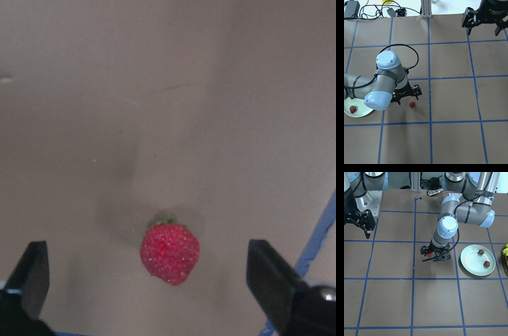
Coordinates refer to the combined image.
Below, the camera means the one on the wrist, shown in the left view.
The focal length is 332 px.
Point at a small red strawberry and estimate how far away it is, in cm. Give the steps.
Location: (170, 253)
Edge pixels: (153, 275), (184, 226)
Apparent span = √((184 - 153)² + (275 - 226)²) = 58 px
Real span ≈ 3.1 cm
Distance from the camera = focal length · real span / apparent span = 332 · 3.1 / 58 = 17.7 cm
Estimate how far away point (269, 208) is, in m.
0.188
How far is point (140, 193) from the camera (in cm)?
18.1
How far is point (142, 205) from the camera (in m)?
0.184
